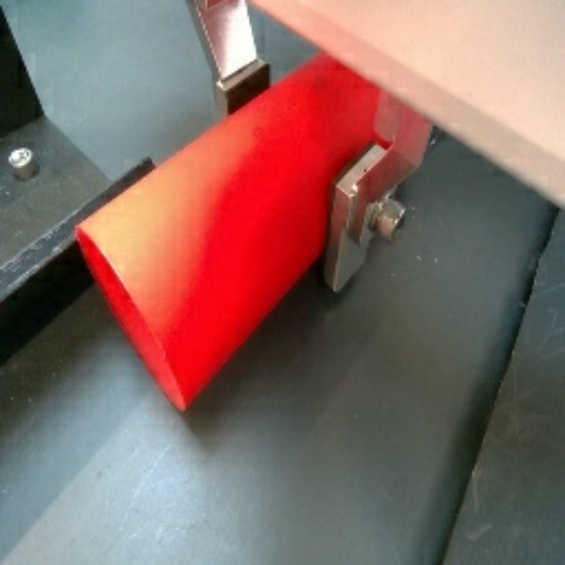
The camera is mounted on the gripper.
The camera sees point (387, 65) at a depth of 6.7 cm.
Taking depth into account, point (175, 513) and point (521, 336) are 12.4 cm apart.
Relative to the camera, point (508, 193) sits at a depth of 17.5 cm.
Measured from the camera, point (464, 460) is 11.2 cm away.
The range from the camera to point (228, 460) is 10.9 cm.
